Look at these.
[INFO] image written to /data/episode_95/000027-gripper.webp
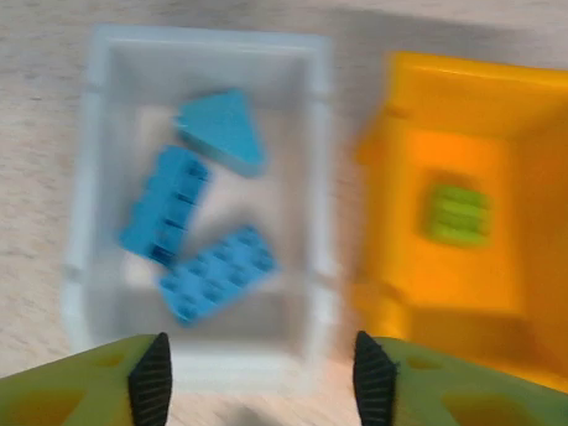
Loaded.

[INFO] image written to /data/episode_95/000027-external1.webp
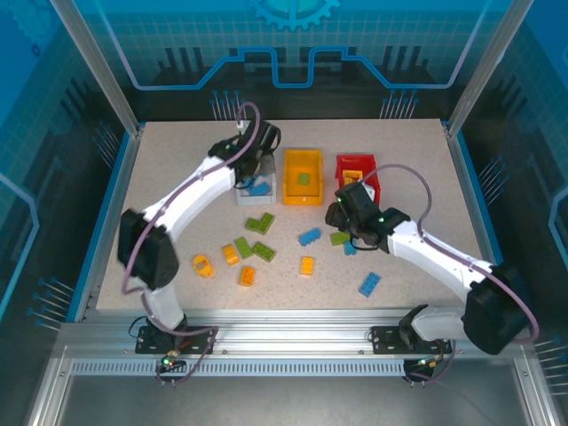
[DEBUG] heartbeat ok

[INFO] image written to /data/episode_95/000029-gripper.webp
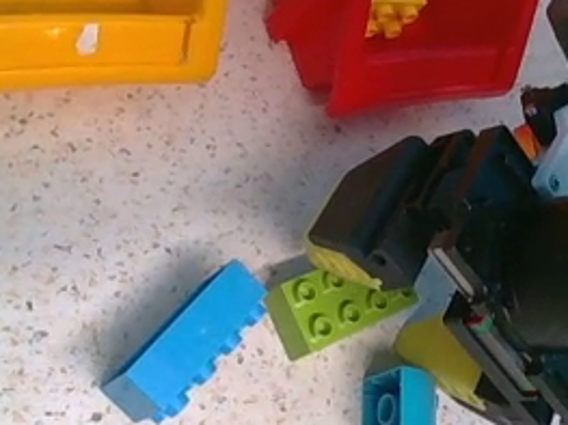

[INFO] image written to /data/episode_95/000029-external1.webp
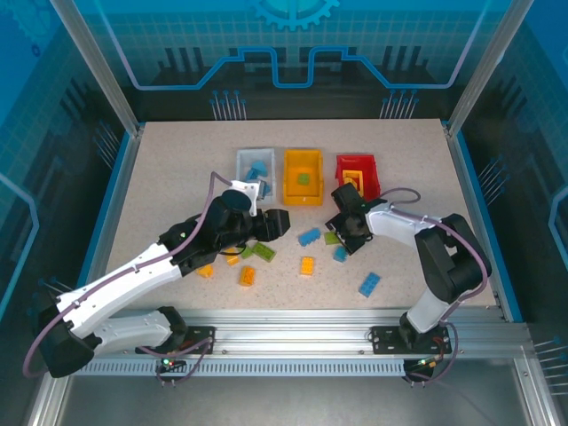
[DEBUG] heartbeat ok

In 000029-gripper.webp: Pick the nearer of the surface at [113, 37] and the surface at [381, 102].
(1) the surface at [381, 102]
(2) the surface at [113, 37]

(2) the surface at [113, 37]

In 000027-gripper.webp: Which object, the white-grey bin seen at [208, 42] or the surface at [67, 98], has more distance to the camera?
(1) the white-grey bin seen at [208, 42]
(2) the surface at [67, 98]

(2) the surface at [67, 98]

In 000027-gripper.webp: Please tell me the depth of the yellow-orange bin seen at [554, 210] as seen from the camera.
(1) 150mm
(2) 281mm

(2) 281mm

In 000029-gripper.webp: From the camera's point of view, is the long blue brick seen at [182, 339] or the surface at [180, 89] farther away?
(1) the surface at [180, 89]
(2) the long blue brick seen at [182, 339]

(1) the surface at [180, 89]

